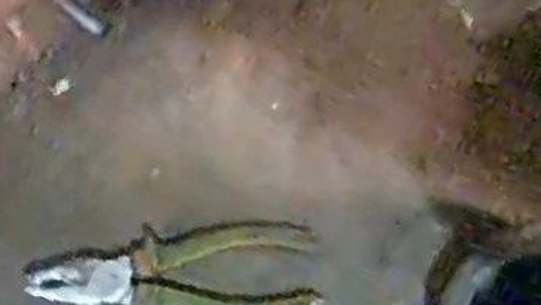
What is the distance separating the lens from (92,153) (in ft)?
1.830

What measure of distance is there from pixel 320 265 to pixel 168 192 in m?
0.103

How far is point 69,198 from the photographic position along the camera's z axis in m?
0.550

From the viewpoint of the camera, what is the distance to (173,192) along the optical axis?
56.4 cm

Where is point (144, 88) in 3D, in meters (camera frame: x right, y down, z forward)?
(-0.080, -0.041, 0.571)

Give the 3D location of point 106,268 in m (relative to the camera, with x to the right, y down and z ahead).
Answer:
(-0.094, 0.066, 0.515)

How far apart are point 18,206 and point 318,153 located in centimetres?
19.1

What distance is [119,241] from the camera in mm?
552

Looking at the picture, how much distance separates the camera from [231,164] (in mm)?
570

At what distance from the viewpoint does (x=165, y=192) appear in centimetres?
56.4

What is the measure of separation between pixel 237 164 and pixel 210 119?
0.034 m

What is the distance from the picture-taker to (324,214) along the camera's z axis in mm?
566

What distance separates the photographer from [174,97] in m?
0.575

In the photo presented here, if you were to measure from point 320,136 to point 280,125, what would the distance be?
1.05 inches

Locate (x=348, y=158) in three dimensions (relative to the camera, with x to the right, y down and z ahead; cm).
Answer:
(4.9, 0.3, 58.3)

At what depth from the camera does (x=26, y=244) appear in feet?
1.755

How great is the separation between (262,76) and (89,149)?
0.401 feet

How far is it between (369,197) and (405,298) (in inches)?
2.59
